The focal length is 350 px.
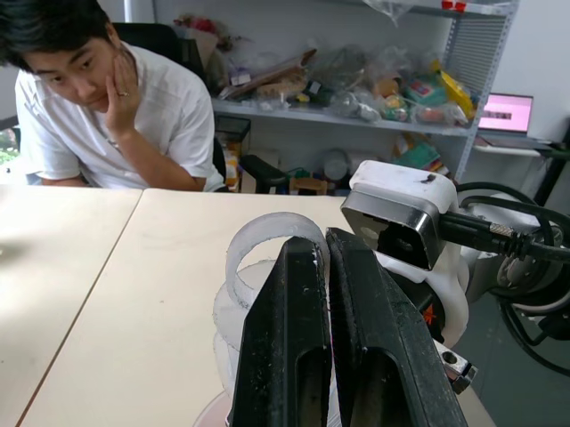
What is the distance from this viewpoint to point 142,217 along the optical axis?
0.540m

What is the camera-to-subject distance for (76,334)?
33.6 cm

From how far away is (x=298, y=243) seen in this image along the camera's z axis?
0.084 meters

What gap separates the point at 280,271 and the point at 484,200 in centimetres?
19.8

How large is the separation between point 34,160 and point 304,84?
106.7 cm

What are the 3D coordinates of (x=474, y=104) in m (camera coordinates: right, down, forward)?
(0.795, -0.470, 1.476)

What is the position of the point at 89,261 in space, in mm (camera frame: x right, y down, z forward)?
(-247, 59, 435)

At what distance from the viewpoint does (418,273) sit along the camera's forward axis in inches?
6.89

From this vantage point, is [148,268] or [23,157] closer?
[148,268]

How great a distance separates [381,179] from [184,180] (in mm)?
788

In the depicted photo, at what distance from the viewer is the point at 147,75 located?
0.799m

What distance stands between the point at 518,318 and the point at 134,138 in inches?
30.42

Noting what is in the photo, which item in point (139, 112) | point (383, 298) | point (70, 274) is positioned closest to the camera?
point (383, 298)

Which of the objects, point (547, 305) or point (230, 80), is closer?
point (547, 305)

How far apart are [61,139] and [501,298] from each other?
92.1 cm

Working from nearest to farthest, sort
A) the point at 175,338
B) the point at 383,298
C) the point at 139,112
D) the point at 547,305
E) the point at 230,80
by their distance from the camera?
the point at 383,298
the point at 547,305
the point at 175,338
the point at 139,112
the point at 230,80

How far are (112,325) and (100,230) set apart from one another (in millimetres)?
193

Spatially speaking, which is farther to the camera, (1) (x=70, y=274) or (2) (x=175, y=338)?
(1) (x=70, y=274)

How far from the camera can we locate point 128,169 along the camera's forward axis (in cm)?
87.9

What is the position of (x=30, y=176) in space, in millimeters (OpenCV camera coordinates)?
(-630, -94, 849)

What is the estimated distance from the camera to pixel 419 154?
5.040ft

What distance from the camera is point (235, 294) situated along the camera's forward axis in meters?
0.106

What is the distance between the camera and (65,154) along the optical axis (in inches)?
32.83
